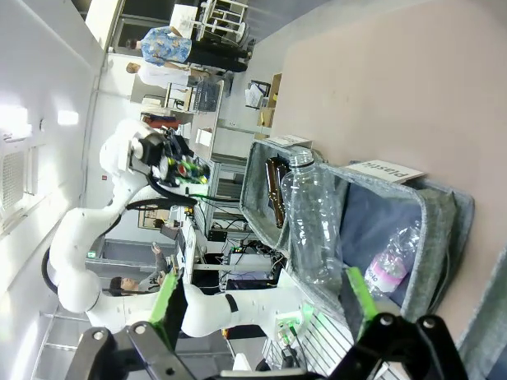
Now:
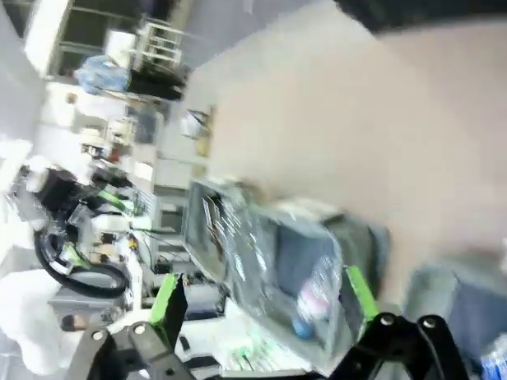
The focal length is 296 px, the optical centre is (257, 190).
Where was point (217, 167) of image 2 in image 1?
[280, 131]
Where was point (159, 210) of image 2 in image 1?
[216, 177]
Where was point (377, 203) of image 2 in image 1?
[462, 167]
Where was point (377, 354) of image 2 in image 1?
on the gripper
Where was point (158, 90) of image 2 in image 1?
[221, 61]
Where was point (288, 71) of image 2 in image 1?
[361, 25]
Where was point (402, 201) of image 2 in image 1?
[491, 165]
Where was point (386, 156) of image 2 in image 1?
[473, 113]
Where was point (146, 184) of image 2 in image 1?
[205, 150]
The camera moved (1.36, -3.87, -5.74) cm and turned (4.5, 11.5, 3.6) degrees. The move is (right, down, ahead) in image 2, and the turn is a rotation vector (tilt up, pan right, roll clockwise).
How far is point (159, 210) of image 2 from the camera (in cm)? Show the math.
Same point in image 1: (216, 177)
Lens distortion: small
Without the rotation = (216, 177) rotated by (-4.5, -11.5, -3.6) degrees = (153, 205)
Parallax in x = 153 − 159 = -6 px, too small to triangulate
Depth by eye ≈ 224.0 cm
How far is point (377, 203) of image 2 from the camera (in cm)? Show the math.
Same point in image 1: (462, 167)
Lens distortion: too large to triangulate
Depth by eye ≈ 43.7 cm
